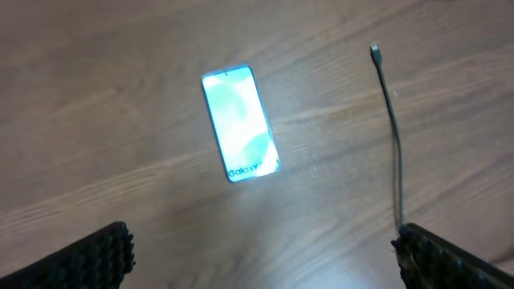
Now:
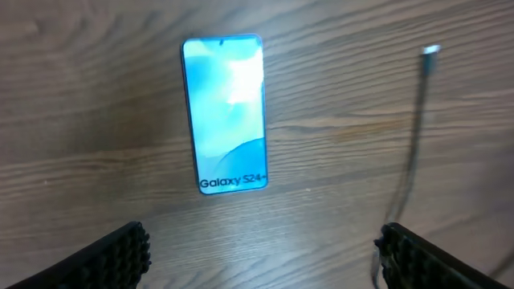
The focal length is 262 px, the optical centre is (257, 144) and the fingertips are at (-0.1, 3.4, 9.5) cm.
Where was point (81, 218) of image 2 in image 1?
[144, 217]
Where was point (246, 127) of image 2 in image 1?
[253, 125]
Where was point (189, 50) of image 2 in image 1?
[206, 83]
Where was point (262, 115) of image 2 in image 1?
[263, 115]
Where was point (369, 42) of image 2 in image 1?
[328, 54]
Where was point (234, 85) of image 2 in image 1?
[239, 99]
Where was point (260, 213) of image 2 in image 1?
[280, 194]
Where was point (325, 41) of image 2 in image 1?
[297, 60]
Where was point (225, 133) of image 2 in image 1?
[239, 132]
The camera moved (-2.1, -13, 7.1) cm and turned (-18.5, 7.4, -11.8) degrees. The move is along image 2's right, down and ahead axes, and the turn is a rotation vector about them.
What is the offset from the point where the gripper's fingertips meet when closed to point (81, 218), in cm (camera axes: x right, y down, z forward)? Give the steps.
Match in image 1: (144, 217)
Lens distortion: small
Corrected for the turn = (144, 217) rotated by (18.5, -7.4, 11.8) degrees = (100, 104)
Parallax in y = 104 - 218 = -114 px
Pixels from centre = 104 - 144 = -40 px
Depth = (focal length * move down - pixels from centre * move ahead) / parallax = (262 * (-13) - (-40) * 7.1) / (-114) = (-3406 - (-284)) / (-114) = -3122 / (-114) = 27.4 cm
Right of the camera ~ -18.7 cm
Down from the camera ~ 7.9 cm
Offset = (right, down, depth) - fingertips = (-18.7, 7.9, 27.4) - (-0.1, 3.4, 9.5) = (-18.6, 4.5, 17.9) cm
Between the fingers? no
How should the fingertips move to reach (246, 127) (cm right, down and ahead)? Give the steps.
Match in image 1: (253, 125)
Lens distortion: small
Corrected for the turn = (253, 125) rotated by (18.5, -7.4, 11.8) degrees = (231, 30)
Parallax in y = 30 - 127 = -97 px
Pixels from centre = 30 - 144 = -114 px
Depth = (focal length * move down - pixels from centre * move ahead) / parallax = (262 * (-13) - (-114) * 7.1) / (-97) = (-3406 - (-809.4)) / (-97) = -2596.6 / (-97) = 26.8 cm
Right of the camera = (x - centre x) * depth / focal length = (246 - 257) * 26.8 / 262 = -1.1 cm
Down from the camera = (y - centre y) * depth / focal length = (127 - 144) * 26.8 / 262 = -1.7 cm
Offset = (right, down, depth) - fingertips = (-1.1, -1.7, 26.8) - (-0.1, 3.4, 9.5) = (-1.0, -5.1, 17.3) cm
Between the fingers? no
